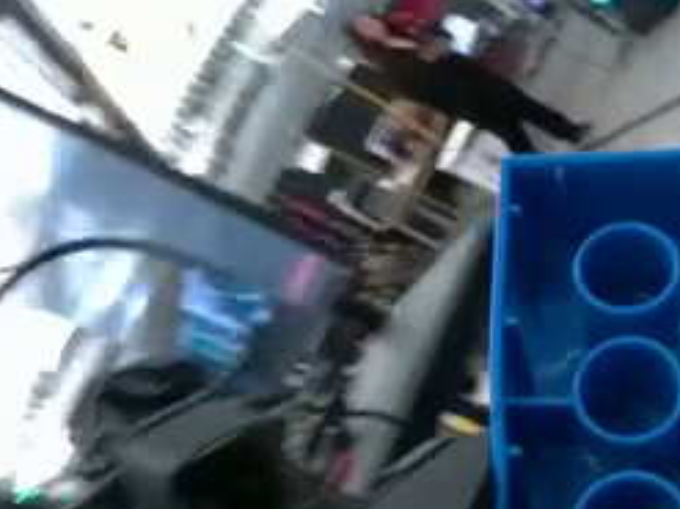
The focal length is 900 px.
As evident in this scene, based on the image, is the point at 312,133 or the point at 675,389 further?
the point at 312,133

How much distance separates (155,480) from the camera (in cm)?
34.0

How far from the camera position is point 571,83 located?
5.078 metres

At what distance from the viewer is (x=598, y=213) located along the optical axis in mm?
112

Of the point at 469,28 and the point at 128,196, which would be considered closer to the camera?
the point at 128,196

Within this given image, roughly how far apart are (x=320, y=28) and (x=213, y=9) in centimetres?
49.4

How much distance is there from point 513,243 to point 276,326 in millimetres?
958

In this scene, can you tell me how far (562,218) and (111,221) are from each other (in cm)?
97.4

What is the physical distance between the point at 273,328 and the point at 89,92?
3100mm

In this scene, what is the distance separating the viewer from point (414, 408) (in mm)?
1031

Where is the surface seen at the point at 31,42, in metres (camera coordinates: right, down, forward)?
(-1.084, -0.763, 3.654)

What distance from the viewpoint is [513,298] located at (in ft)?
0.353

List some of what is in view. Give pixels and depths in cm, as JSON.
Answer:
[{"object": "long blue brick", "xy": [626, 452], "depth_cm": 9.1}]

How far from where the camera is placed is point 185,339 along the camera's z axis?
1.105 metres

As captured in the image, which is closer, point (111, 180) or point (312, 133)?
point (111, 180)

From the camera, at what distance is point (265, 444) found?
0.358m

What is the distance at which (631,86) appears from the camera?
4.837 m

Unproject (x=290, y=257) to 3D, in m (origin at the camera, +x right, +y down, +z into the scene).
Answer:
(-0.046, 0.004, 0.960)
